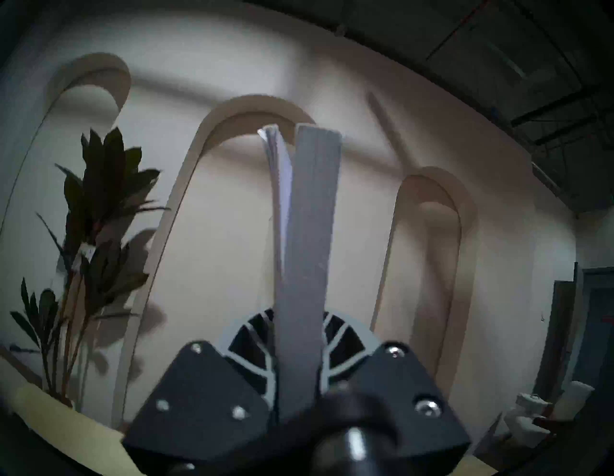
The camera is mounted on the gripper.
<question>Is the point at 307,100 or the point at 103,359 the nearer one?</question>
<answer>the point at 103,359</answer>
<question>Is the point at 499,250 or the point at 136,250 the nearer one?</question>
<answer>the point at 136,250</answer>
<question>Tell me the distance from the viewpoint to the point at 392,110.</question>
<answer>160 cm</answer>
